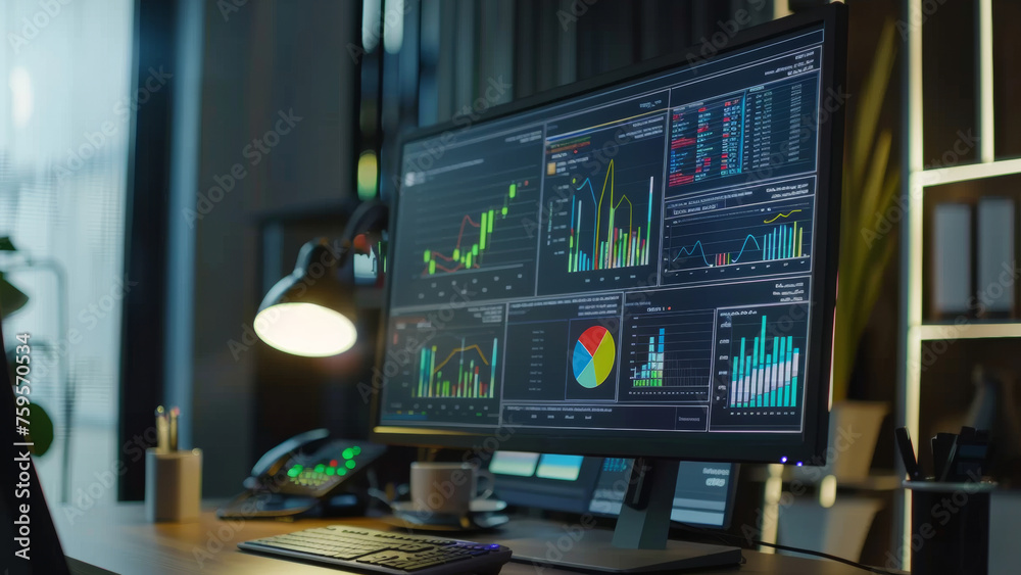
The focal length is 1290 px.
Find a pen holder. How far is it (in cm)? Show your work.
Position in the image: (173, 485)
Edges: (171, 520), (175, 451)
Span in the image = sqrt((175 - 171)**2 + (520 - 451)**2) = 69 px
Actual span ~ 9.6 cm
Distance from the camera = focal length * actual span / span in the image = 1290 * 9.6 / 69 = 179.5 cm
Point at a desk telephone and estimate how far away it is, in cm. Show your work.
Position in the image: (304, 478)
Edges: (216, 511), (384, 449)
Span in the image = sqrt((384 - 216)**2 + (511 - 449)**2) = 179 px
Actual span ~ 26.0 cm
Distance from the camera = focal length * actual span / span in the image = 1290 * 26.0 / 179 = 187.4 cm
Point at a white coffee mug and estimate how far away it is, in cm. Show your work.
Position in the image: (447, 486)
Edges: (411, 487), (492, 485)
Span in the image = sqrt((492 - 411)**2 + (487 - 485)**2) = 81 px
Actual span ~ 10.6 cm
Distance from the camera = focal length * actual span / span in the image = 1290 * 10.6 / 81 = 168.8 cm
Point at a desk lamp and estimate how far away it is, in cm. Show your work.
Position in the image: (318, 294)
Edges: (285, 351), (375, 200)
Span in the image = sqrt((375 - 285)**2 + (351 - 200)**2) = 176 px
Actual span ~ 25.4 cm
Distance from the camera = focal length * actual span / span in the image = 1290 * 25.4 / 176 = 186.2 cm
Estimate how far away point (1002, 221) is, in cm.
158.4
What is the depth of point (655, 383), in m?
1.451
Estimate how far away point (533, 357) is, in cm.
156.6
